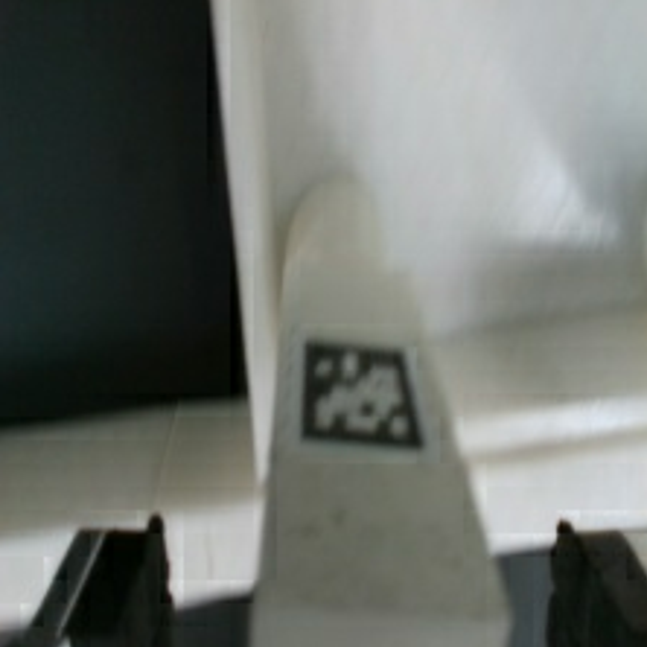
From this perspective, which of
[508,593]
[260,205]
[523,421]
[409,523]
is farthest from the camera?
[508,593]

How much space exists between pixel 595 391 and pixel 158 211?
0.453 feet

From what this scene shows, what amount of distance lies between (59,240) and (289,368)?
0.094m

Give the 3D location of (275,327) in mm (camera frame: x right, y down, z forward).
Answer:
(-13, 1, 129)

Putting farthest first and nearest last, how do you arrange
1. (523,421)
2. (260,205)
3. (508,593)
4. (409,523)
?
(508,593) → (523,421) → (260,205) → (409,523)

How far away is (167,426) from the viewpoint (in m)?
0.159

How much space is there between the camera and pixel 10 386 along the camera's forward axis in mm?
163

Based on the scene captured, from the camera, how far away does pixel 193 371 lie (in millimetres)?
164

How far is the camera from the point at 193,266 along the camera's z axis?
0.151 meters

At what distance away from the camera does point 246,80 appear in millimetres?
106

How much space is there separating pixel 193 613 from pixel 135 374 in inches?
2.97

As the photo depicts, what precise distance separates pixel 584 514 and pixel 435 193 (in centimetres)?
7.7

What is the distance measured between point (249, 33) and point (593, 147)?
0.106 metres

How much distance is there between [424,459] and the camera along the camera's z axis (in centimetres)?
8.0

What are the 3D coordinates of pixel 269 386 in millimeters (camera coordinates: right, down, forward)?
(-15, 10, 131)

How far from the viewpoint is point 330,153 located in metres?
0.139

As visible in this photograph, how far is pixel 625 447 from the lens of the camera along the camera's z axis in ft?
0.470

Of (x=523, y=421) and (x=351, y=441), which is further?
(x=523, y=421)

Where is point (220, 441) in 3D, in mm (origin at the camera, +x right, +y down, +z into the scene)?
(-34, 22, 154)

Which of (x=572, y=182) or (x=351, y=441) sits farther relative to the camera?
(x=572, y=182)

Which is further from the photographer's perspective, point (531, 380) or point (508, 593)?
point (508, 593)

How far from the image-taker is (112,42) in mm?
128

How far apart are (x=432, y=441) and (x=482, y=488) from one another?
0.072m
